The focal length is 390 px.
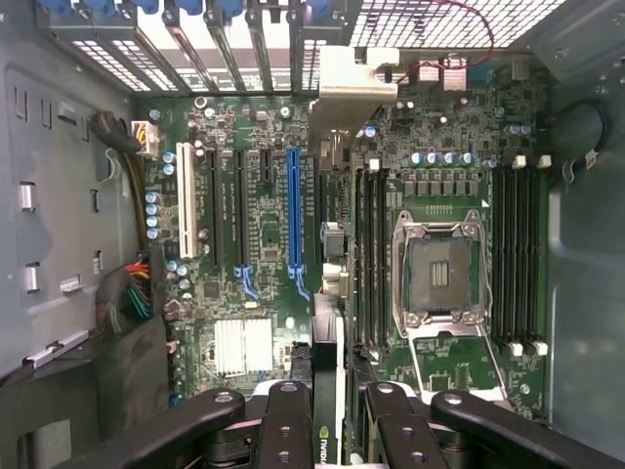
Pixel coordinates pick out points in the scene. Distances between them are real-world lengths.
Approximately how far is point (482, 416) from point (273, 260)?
22.6 centimetres

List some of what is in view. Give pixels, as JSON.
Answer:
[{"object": "gpu", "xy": [329, 326]}]

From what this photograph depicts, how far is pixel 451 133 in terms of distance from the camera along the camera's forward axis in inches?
11.98

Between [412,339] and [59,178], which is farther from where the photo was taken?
[412,339]

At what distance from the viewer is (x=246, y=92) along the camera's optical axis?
0.959 ft

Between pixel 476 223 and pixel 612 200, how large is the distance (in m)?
0.088

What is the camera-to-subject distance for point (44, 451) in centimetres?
17.4

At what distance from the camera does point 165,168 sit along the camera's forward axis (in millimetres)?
290

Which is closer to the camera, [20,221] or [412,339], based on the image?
[20,221]

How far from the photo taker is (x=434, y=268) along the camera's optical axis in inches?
12.15

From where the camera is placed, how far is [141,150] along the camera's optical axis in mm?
271

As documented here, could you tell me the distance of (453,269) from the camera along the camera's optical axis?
1.013 feet

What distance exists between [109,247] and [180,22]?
149 mm

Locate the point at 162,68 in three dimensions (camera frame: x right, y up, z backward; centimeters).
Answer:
(-9.4, 10.8, -24.2)

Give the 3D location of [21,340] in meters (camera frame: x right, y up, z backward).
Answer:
(-0.131, -0.046, -0.172)

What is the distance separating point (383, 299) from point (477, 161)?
0.133 metres

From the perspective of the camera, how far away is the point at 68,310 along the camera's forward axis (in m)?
0.208
